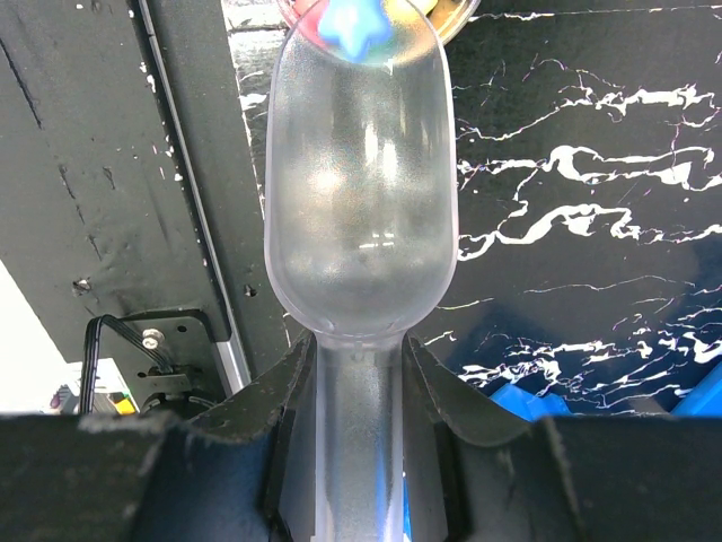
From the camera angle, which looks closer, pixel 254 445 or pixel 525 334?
pixel 254 445

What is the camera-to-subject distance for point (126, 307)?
28.9 centimetres

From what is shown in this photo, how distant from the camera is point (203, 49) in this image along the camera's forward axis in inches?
8.45

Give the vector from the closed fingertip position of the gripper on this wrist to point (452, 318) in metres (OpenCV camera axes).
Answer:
(0.066, 0.012, 0.175)

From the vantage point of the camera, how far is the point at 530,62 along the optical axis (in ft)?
0.744

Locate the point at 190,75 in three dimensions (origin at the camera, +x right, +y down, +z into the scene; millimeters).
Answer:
(-88, -101, 221)

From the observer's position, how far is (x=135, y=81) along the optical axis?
0.216 meters

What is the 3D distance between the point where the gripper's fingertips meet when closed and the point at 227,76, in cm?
15.6

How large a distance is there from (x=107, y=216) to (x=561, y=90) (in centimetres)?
26.3

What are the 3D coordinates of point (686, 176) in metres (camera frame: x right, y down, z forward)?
(0.200, -0.062, 0.272)

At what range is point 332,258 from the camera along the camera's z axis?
0.125m

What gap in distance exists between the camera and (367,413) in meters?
0.128

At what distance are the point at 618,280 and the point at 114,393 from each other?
0.386 metres

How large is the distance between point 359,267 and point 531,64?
0.172 meters

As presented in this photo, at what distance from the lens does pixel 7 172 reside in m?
0.232

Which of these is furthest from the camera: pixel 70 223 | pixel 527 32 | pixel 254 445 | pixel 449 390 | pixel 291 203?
pixel 70 223

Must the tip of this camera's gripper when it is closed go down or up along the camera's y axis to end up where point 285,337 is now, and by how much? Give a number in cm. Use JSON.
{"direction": "down", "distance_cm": 2.6}

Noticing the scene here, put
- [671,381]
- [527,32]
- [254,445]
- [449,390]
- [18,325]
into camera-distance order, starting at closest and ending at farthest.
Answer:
[254,445], [449,390], [527,32], [18,325], [671,381]

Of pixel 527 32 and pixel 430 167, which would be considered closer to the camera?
pixel 430 167

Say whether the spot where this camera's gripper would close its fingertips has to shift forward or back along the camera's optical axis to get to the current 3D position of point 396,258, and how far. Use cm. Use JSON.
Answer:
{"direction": "back", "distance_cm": 2.4}

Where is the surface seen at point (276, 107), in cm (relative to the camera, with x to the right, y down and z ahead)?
(-2.6, -4.9, 12.8)

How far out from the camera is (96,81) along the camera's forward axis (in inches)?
8.41

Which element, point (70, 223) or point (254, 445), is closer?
point (254, 445)

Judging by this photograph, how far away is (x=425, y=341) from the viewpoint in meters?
0.335

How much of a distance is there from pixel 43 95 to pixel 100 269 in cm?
10.2

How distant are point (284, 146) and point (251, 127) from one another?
0.121 meters

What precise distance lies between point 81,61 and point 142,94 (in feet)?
0.093
